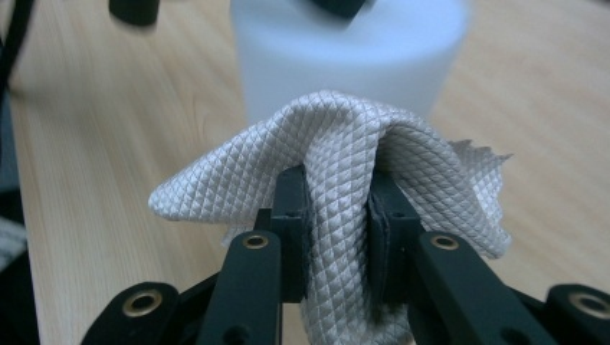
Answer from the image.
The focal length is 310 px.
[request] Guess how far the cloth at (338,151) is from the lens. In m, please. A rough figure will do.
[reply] About 0.09 m from the camera.
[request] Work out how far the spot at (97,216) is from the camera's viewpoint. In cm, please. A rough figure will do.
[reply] It's about 19 cm away.
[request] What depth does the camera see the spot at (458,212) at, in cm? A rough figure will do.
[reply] Estimated at 10 cm.
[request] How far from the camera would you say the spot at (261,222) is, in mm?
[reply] Somewhere near 85 mm.
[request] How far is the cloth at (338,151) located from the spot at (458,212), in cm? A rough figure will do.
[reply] I get 4 cm.
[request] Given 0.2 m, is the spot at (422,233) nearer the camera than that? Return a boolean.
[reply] true
